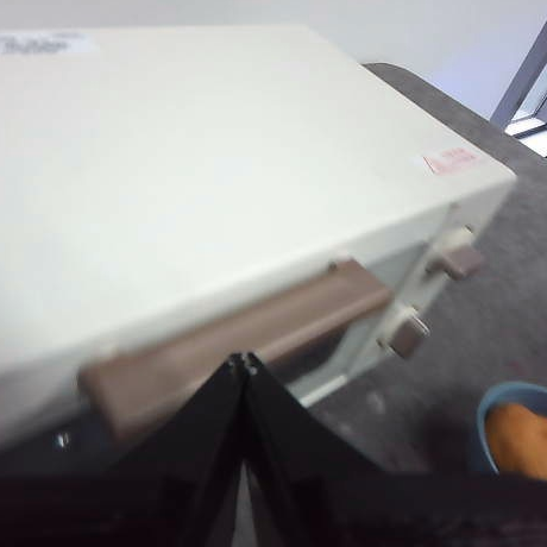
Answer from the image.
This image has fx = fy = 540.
(1) Relative to the gripper, how far over to the left or right is the beige handle located at (239, 339)?
Solution: Left: 0.002 m.
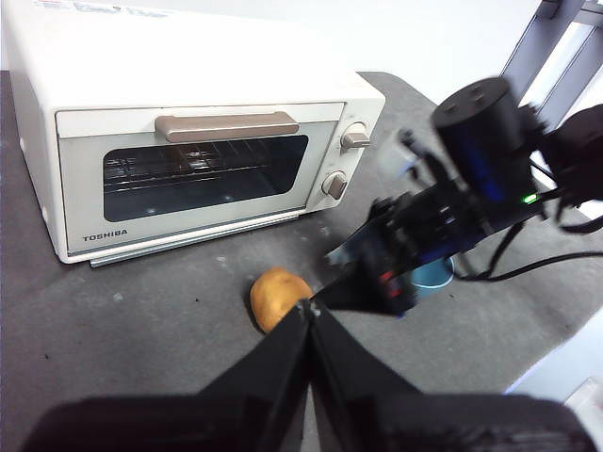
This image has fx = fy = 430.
(2) Relative to the gripper, how far over to the left or right is the potato located at (279, 298)?
Solution: Left: 0.031 m.
